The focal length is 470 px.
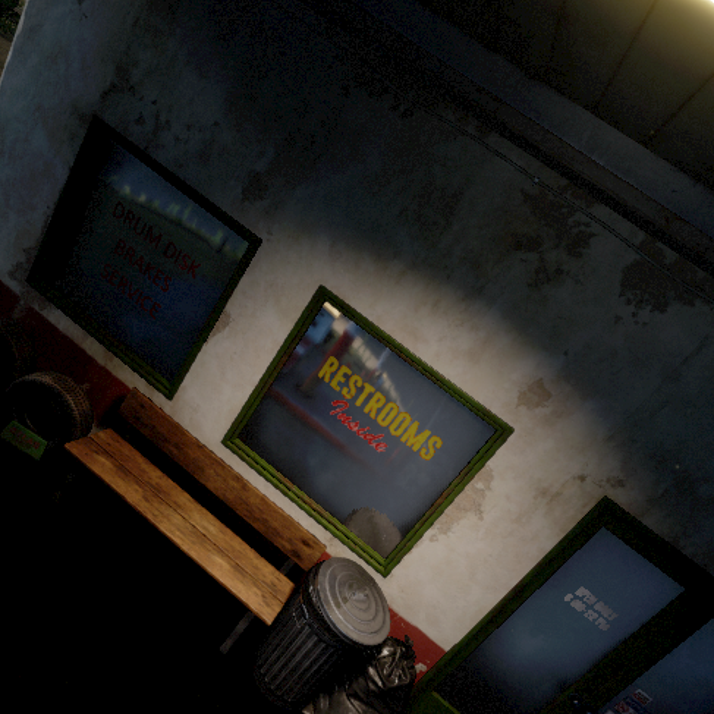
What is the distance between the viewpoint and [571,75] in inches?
97.5

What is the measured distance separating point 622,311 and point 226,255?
9.40ft

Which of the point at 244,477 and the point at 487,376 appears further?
the point at 244,477

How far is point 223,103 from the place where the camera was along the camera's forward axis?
11.6ft

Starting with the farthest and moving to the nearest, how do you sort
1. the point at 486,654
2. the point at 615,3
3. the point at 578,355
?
the point at 486,654
the point at 578,355
the point at 615,3

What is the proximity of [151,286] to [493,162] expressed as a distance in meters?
2.83

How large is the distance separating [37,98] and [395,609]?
508cm

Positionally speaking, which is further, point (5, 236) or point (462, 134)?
point (5, 236)

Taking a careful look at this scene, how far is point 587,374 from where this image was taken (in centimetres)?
306

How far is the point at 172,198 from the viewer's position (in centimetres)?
382

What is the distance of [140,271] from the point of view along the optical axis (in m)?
3.99

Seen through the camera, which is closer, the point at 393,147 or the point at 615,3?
the point at 615,3

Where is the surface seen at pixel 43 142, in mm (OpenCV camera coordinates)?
(-2608, -1771, 4025)

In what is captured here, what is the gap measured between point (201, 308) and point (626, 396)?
321cm

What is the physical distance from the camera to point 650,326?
2.92 m

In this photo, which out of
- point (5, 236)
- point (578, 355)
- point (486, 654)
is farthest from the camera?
point (5, 236)

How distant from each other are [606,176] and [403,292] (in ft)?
4.54

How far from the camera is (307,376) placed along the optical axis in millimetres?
3690

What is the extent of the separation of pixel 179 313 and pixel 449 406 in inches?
91.8

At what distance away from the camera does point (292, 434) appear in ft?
12.5

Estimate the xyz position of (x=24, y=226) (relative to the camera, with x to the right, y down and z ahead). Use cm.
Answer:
(-291, -113, 420)

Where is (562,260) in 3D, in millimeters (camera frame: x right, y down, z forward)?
(1321, -614, 3020)

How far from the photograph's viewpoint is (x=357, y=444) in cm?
365
